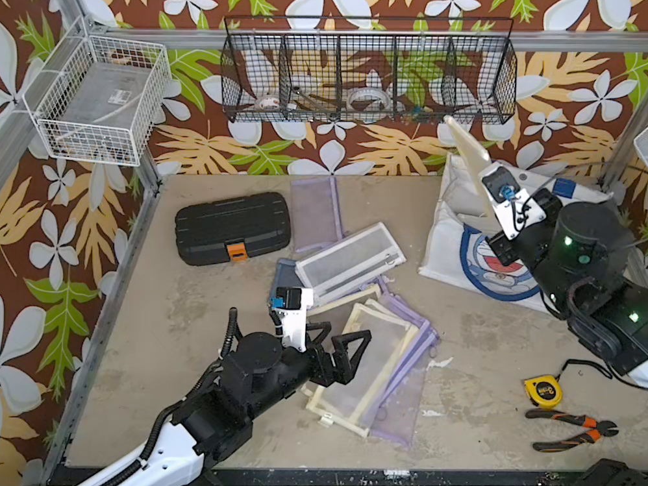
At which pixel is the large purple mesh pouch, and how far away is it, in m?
(395, 417), 0.860 m
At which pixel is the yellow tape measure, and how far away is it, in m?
(546, 391), 0.863 m
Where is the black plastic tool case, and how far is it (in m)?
(228, 230), 1.050 m
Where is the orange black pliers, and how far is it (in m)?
(598, 428), 0.843 m
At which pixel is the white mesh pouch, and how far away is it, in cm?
(371, 252), 104.6 cm
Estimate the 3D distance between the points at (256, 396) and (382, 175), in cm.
75.9
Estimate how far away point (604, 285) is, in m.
0.477
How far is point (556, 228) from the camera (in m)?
0.486
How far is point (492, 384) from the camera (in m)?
0.898
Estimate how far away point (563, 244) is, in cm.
48.2
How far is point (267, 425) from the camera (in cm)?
85.4
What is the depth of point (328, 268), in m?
1.020
